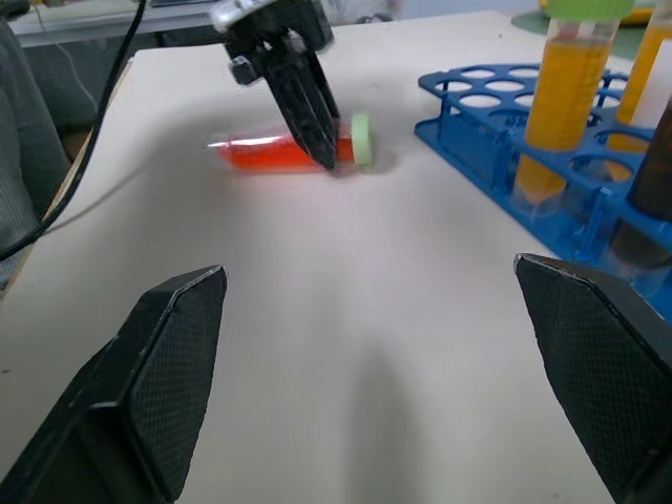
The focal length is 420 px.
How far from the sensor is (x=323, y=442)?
14.2 cm

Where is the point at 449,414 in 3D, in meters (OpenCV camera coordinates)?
(0.042, 0.058, 0.147)

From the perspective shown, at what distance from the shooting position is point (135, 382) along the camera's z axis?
0.058 meters

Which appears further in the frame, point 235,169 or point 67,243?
point 235,169

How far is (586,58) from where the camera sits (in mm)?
198

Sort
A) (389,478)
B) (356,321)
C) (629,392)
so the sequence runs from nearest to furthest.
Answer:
(629,392) < (389,478) < (356,321)

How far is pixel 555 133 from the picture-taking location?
0.218 m

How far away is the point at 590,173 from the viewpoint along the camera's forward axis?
0.214 meters

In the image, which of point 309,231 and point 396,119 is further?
point 396,119

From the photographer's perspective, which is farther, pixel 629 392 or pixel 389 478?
pixel 389 478

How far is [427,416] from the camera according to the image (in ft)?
0.482

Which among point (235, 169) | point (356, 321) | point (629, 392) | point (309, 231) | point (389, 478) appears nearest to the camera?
point (629, 392)

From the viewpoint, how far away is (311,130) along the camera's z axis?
0.273m

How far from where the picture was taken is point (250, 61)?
25.2 cm

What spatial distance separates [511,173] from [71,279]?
10.34 inches

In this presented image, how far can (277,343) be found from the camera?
178 mm

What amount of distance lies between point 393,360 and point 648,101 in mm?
207

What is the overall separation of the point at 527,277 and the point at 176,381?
0.077 metres

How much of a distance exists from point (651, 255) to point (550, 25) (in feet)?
0.385

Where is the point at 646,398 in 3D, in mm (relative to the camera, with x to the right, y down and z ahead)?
(46, 22, 60)

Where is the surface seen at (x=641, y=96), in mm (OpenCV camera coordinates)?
(173, -87, 229)

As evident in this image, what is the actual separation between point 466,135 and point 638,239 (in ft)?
0.415
